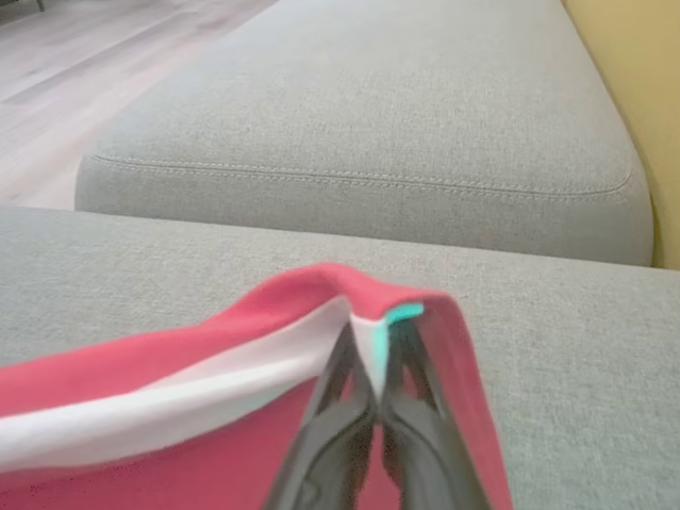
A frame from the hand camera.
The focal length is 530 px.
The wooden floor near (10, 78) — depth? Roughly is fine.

~1.89 m.

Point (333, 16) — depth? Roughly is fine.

~0.78 m.

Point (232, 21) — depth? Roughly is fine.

~2.45 m.

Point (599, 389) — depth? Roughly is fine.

~0.19 m.

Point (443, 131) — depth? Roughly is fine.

~0.47 m.

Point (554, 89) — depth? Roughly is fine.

~0.55 m.

